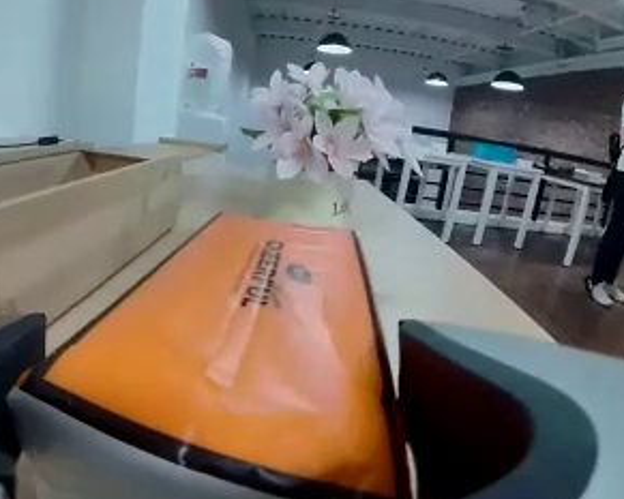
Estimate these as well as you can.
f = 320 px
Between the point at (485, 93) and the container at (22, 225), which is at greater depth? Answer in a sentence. As for the point at (485, 93) and the container at (22, 225), the farther away is the point at (485, 93).
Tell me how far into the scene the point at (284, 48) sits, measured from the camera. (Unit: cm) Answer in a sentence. From the lens, the point at (284, 48) is about 410.0 centimeters away.
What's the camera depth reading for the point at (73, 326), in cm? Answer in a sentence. Along the camera's viewing axis, the point at (73, 326) is 16.1 centimeters out.
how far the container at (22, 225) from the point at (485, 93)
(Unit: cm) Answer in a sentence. The point at (485, 93) lies at a distance from the container at (22, 225) of about 569.5 centimeters.
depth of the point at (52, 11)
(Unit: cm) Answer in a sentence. The point at (52, 11) lies at roughly 60.7 centimeters from the camera.
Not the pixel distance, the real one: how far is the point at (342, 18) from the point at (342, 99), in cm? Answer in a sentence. A string stretched from the point at (342, 18) to the point at (342, 99) would measure 482.2 centimeters.
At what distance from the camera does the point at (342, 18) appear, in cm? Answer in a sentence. Measured from the camera, the point at (342, 18) is 395.7 centimeters away.
